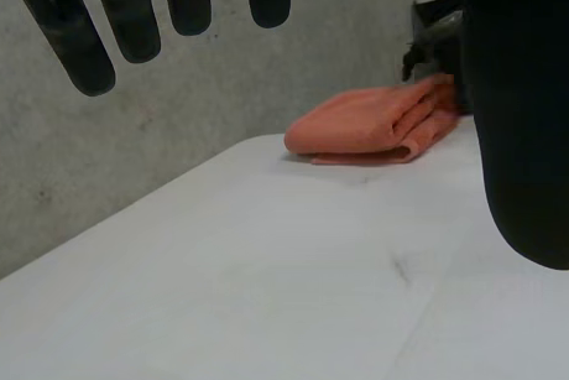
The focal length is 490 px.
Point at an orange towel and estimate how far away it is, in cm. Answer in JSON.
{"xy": [367, 126], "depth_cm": 61.3}
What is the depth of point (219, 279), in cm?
46.2
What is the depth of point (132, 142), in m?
0.79
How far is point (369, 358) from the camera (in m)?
0.31
